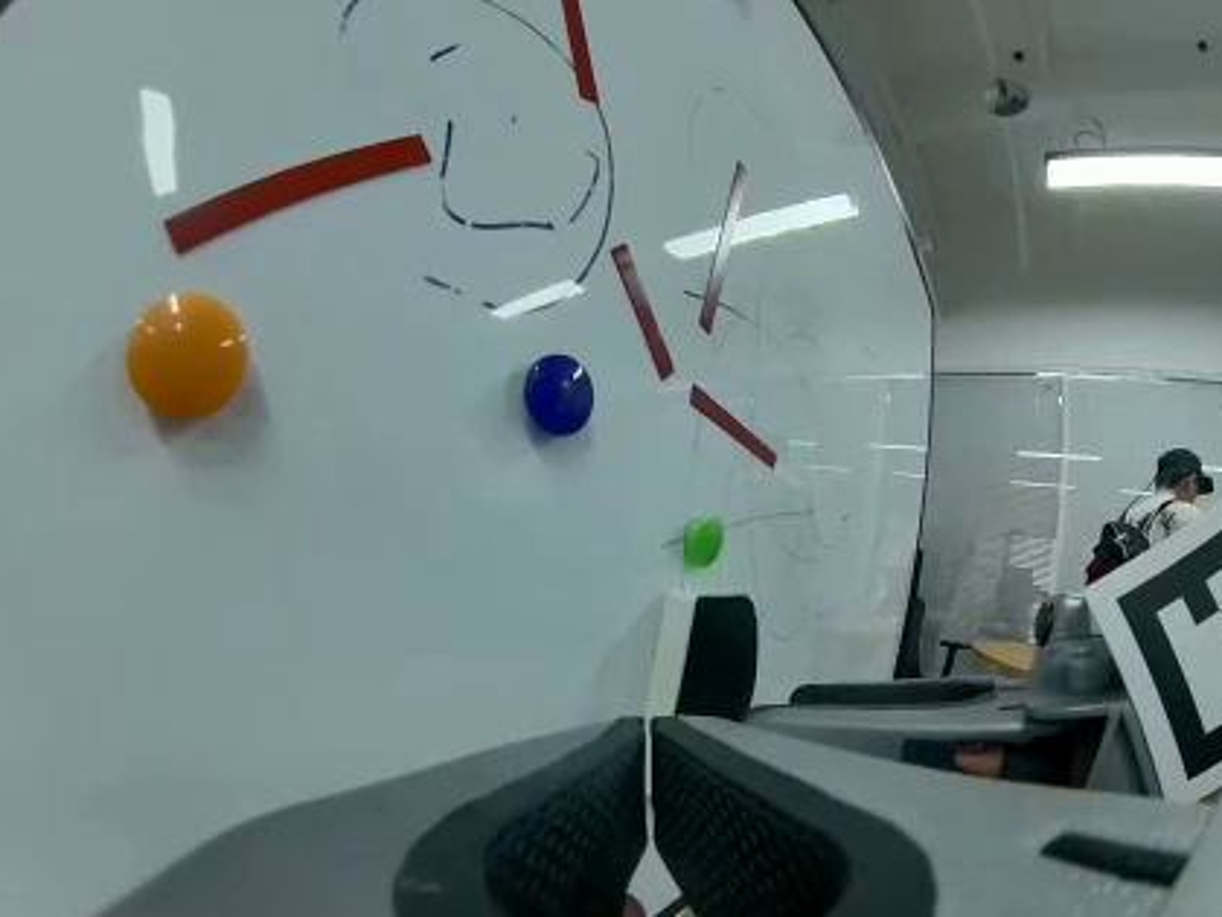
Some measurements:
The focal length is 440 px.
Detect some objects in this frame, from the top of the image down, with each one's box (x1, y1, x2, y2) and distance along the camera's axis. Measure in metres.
1. blue ball: [524, 355, 594, 437], 0.148 m
2. green ball: [684, 515, 724, 568], 0.226 m

